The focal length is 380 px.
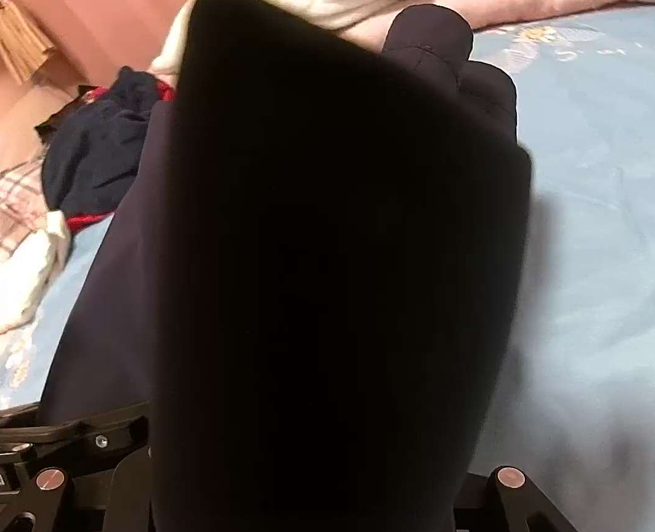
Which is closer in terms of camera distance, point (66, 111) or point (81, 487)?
point (81, 487)

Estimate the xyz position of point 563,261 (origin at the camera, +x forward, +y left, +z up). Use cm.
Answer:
(17.2, -12.5, 0.4)

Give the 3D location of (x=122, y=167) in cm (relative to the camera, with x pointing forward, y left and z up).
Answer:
(55.4, 33.7, 17.0)

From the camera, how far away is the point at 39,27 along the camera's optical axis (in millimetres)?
979

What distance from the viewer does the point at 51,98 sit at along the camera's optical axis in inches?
46.42

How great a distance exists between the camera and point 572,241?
17.6 cm

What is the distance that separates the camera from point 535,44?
323 mm

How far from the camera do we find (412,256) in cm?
4.7

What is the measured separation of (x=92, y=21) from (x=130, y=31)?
179mm

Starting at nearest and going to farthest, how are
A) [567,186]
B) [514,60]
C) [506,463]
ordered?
[506,463]
[567,186]
[514,60]

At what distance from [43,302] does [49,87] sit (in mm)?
1268

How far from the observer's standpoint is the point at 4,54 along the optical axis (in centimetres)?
97.4

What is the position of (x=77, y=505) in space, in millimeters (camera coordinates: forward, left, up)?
(55, 51, -51)

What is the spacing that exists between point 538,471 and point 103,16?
159.8 cm

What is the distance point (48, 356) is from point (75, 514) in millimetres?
482

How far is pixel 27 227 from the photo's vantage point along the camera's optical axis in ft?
2.573

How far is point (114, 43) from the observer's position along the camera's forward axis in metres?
1.087

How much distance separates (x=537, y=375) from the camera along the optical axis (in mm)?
145

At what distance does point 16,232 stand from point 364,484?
3.550ft

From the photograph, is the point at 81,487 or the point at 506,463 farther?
the point at 506,463

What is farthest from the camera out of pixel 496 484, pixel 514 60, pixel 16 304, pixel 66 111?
pixel 66 111

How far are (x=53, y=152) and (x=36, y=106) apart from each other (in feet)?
3.103

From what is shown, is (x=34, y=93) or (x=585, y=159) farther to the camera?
(x=34, y=93)
